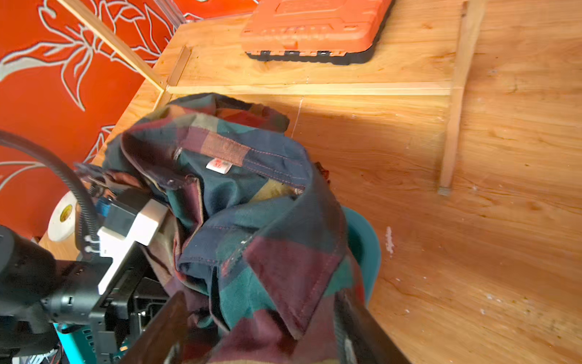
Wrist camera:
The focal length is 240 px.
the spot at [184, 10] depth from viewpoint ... 0.719 meters
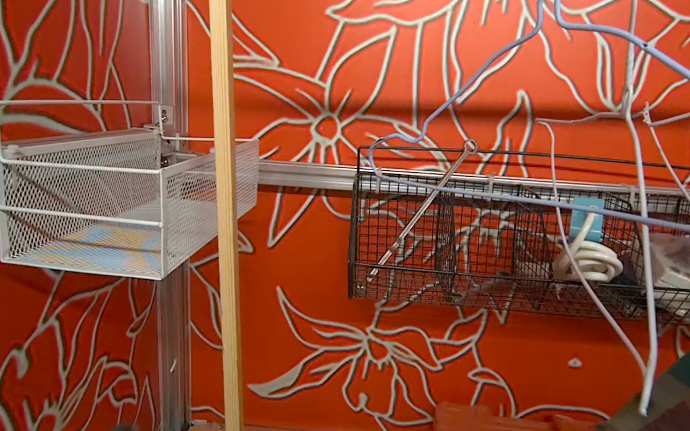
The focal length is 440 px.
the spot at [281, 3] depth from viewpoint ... 0.600 meters
